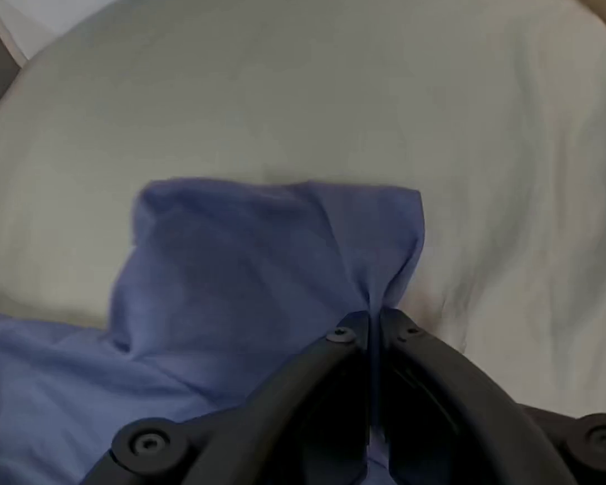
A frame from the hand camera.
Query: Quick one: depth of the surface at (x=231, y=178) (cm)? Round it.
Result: 19 cm
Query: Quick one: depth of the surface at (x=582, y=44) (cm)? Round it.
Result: 16 cm
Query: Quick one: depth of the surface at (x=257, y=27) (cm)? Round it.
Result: 27 cm
